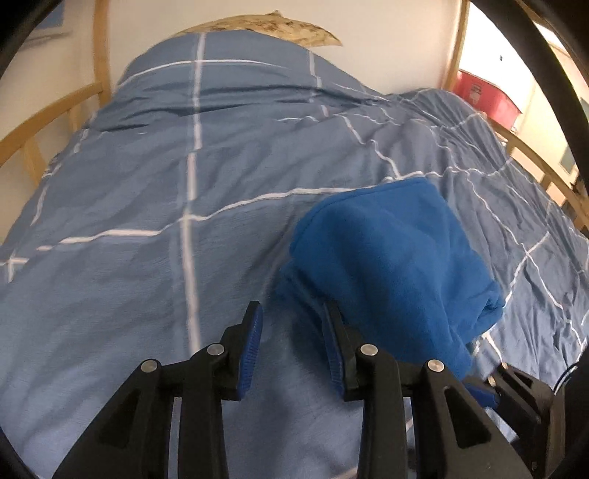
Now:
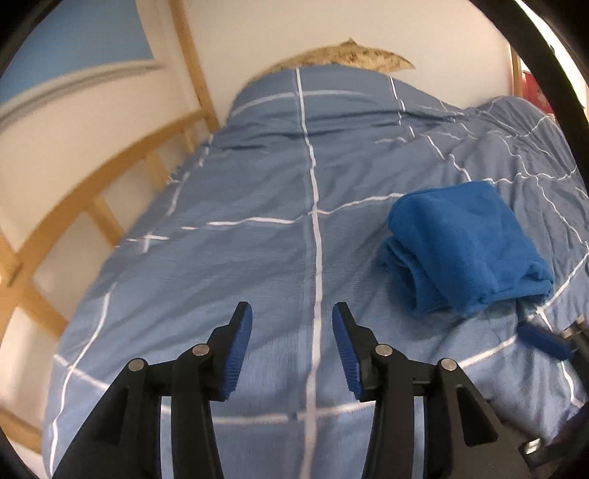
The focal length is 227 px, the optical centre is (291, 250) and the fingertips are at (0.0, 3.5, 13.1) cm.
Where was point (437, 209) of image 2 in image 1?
[370, 225]
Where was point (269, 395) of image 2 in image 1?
out of view
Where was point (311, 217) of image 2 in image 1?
[181, 227]
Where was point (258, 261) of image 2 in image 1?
[114, 300]
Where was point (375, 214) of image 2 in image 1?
[269, 219]
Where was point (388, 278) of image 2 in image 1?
[290, 318]
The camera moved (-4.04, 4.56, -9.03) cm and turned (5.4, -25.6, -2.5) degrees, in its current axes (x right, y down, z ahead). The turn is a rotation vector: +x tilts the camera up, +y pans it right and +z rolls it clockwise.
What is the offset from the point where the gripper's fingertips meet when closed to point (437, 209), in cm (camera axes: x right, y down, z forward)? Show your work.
In image 1: (370, 225)
Lens distortion: too large to triangulate
Depth by eye ≈ 18.6 cm
Right of the camera ≈ 14.2 cm
Down from the camera ≈ -4.0 cm
Offset = (right, down, depth) - fingertips = (14.2, -4.0, 18.6) - (0.0, 3.5, 13.1) = (14.2, -7.5, 5.5) cm
Would the fingertips close on that exact spot? no
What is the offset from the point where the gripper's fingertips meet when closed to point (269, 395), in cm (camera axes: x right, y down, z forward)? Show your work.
In image 1: out of view, so can't triangulate
Depth by eye ≈ 16.9 cm
Right of the camera ≈ -2.0 cm
Down from the camera ≈ 12.6 cm
Offset = (right, down, depth) - fingertips = (-2.0, 12.6, 16.9) - (0.0, 3.5, 13.1) = (-2.0, 9.1, 3.8) cm
Would the fingertips close on that exact spot? no
